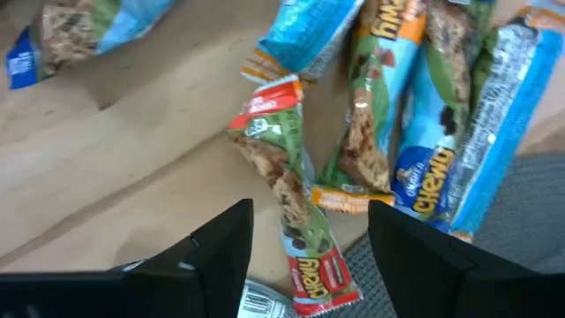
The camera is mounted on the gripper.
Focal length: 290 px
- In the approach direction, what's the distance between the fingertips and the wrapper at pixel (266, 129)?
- Roughly 2.9 cm.
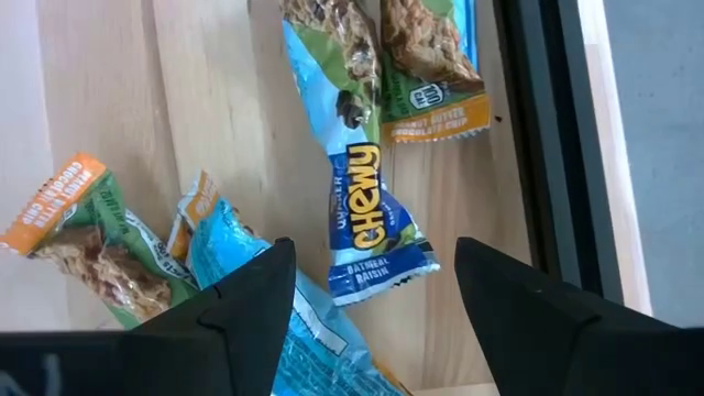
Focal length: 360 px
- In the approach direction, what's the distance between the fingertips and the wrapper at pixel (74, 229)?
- Roughly 1.2 cm.
